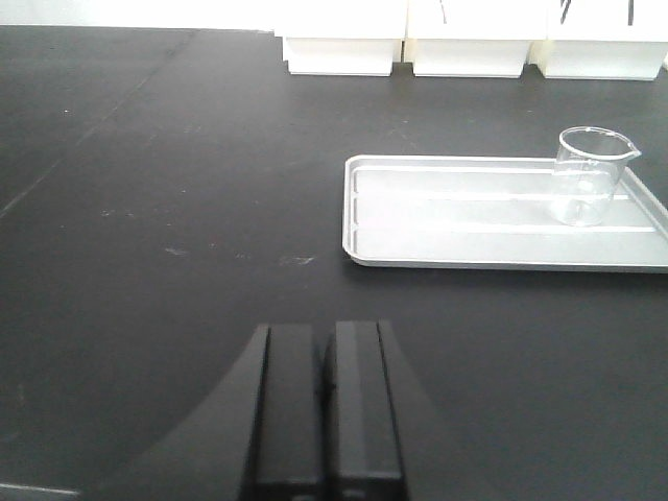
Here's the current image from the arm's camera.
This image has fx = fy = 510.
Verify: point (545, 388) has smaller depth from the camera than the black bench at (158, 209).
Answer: yes
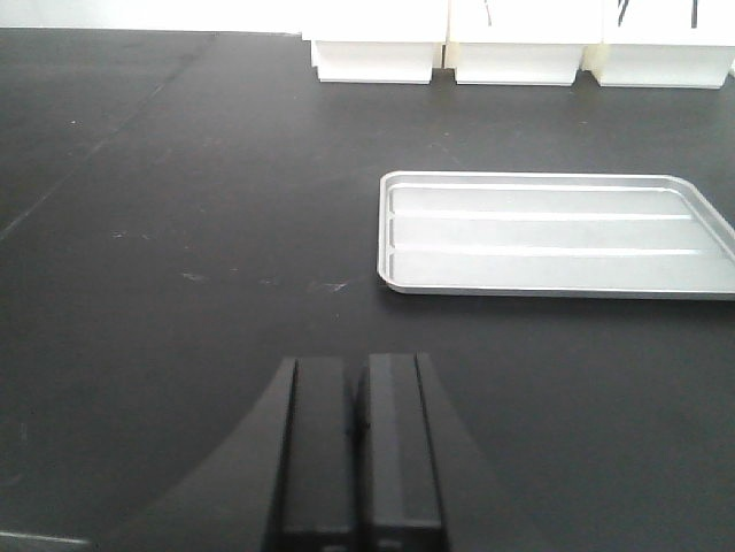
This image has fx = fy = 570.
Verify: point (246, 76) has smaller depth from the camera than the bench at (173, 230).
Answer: no
